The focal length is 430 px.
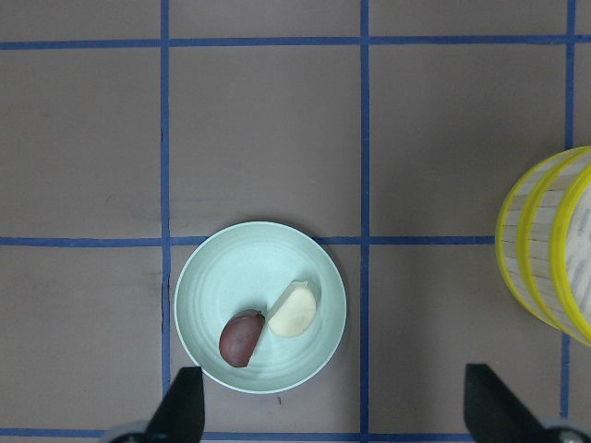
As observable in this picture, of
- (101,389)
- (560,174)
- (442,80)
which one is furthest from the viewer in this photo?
(101,389)

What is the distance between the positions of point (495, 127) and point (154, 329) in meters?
0.47

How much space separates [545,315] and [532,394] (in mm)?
131

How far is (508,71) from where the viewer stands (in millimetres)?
496

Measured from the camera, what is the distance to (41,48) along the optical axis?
20.04 inches

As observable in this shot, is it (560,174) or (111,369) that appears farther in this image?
(111,369)

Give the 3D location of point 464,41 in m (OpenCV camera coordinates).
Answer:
(0.185, -0.206, 0.497)

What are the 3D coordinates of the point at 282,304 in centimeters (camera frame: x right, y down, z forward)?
(-2.4, 9.7, 50.1)

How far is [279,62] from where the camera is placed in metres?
0.51

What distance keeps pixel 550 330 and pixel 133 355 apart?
0.51 m

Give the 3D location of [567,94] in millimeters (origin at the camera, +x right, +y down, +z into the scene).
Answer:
(305, -146, 497)

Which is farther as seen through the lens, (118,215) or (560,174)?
(118,215)

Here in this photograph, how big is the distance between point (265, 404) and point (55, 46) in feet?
1.64

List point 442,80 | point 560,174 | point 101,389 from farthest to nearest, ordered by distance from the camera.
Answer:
point 101,389 > point 442,80 > point 560,174

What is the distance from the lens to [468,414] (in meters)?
0.14

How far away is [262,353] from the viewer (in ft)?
1.71

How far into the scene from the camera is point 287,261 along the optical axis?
51.5 centimetres

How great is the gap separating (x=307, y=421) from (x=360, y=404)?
7.0 centimetres

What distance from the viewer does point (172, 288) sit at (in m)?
0.53

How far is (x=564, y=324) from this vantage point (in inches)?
16.98

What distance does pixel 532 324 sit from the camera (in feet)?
1.71

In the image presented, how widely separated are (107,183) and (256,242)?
194mm
